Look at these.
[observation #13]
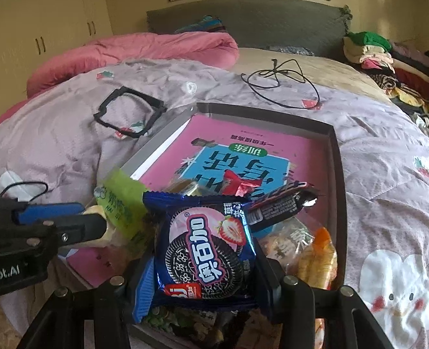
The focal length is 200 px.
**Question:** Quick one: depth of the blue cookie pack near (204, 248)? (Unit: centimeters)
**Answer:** 9.3 centimeters.

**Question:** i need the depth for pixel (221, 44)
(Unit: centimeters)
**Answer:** 80.9 centimeters.

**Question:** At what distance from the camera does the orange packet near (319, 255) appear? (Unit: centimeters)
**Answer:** 10.1 centimeters.

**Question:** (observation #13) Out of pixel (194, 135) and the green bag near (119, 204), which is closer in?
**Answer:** The green bag near (119, 204).

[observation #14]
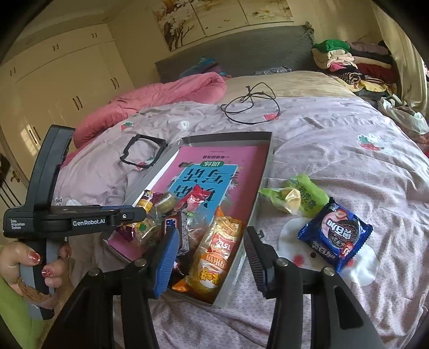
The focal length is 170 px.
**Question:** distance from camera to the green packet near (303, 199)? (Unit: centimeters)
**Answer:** 19.2 centimeters.

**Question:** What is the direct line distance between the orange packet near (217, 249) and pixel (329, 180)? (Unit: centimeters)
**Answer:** 17.6 centimeters.

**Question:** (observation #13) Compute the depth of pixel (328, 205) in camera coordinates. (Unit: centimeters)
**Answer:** 17.6 centimeters.

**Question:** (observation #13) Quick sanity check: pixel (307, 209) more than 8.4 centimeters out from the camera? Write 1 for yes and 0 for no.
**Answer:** 1

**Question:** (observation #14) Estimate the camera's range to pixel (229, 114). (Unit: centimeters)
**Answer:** 51.9 centimeters.

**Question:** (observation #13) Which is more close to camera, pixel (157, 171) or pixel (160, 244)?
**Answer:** Pixel (160, 244).

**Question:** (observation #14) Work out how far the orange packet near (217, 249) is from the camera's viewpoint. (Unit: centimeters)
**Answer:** 15.2 centimeters.

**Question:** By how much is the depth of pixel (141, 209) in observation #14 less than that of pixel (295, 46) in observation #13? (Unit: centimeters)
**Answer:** 125.9 centimeters.

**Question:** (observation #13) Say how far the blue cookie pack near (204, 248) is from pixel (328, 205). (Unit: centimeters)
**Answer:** 14.8 centimeters.

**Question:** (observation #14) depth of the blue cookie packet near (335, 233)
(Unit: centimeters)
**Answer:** 13.2 centimeters.

